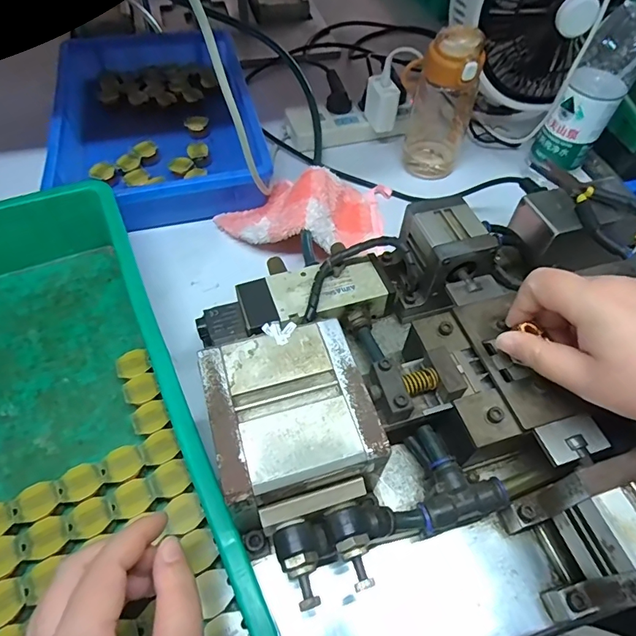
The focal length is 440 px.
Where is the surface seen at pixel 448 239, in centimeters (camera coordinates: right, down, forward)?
(10.4, -6.2, 35.2)

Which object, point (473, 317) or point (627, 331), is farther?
point (473, 317)

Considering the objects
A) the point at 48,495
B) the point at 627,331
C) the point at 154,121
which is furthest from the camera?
the point at 154,121

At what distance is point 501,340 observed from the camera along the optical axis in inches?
11.65

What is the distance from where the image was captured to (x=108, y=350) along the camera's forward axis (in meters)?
0.42

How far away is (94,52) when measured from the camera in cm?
65.3

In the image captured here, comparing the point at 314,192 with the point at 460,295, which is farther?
the point at 314,192

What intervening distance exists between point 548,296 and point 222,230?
0.36 meters

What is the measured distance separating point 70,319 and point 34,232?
3.75 inches

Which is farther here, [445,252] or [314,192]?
[314,192]

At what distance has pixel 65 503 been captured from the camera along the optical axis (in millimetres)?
327

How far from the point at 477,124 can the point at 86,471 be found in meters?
0.62

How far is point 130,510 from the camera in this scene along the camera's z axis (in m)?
0.32

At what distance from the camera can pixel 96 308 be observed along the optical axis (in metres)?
0.44

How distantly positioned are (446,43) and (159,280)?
39.7 cm

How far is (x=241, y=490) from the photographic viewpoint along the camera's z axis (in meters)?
0.23

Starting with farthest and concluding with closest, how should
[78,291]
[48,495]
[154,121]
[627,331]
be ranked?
[154,121], [78,291], [48,495], [627,331]

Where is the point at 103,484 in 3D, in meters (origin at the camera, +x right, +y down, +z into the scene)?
(-0.162, 0.126, 0.337)

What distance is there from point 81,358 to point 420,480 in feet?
1.04

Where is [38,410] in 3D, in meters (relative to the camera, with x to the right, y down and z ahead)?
(-0.242, 0.080, 0.385)

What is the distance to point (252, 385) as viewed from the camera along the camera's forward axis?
258mm

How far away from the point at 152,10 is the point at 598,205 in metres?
0.79

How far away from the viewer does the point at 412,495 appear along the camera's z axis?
31.3 centimetres
